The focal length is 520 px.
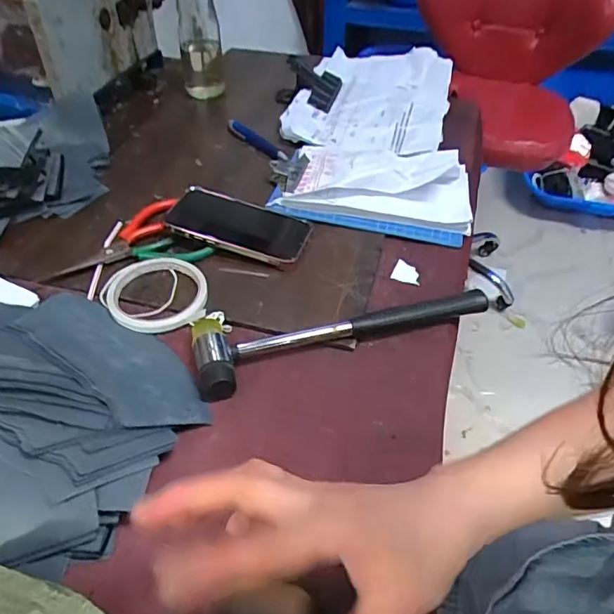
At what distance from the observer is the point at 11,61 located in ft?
2.027

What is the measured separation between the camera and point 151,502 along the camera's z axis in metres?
0.235

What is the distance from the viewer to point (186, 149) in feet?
2.577

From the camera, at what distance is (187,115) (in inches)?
29.22

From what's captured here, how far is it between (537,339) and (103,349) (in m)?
1.276

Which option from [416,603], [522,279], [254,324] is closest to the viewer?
[416,603]

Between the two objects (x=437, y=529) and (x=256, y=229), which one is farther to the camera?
(x=256, y=229)

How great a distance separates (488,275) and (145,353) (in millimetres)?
1216

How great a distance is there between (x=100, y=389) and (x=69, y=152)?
1.214ft

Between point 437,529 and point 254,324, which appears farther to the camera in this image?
point 254,324

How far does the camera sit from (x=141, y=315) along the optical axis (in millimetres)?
481

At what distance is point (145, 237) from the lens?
0.542m

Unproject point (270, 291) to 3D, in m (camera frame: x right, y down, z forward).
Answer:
(-0.036, -0.015, 0.502)

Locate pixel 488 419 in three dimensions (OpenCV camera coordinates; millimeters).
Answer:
(423, 261, 1208)

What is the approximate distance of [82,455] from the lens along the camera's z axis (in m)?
0.347

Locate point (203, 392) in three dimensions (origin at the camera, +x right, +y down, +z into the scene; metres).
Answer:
(-0.084, 0.069, 0.420)

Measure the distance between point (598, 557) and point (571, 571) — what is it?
0.022m

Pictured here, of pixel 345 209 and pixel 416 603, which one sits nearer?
pixel 416 603

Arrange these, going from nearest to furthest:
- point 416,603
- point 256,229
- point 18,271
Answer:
point 416,603 < point 18,271 < point 256,229

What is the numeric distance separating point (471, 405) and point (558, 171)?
1018 millimetres

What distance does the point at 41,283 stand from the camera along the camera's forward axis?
0.512 m

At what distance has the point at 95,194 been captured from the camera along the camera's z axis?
2.000 feet

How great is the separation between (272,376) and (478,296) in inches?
8.22
